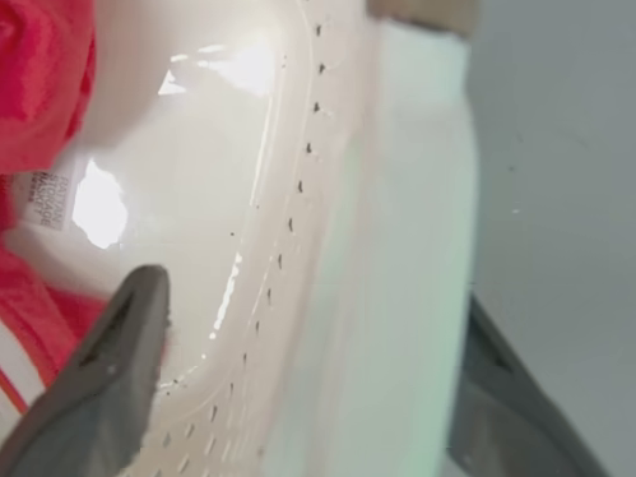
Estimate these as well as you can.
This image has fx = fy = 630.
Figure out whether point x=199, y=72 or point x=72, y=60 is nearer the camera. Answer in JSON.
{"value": "point x=72, y=60"}

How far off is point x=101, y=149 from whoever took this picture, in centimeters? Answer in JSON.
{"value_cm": 22.7}

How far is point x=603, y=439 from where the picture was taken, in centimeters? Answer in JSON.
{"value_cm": 22.8}

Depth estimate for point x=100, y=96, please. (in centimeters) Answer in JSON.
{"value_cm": 22.3}

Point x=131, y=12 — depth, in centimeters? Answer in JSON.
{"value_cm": 21.6}

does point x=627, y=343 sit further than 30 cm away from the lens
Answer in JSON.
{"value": false}

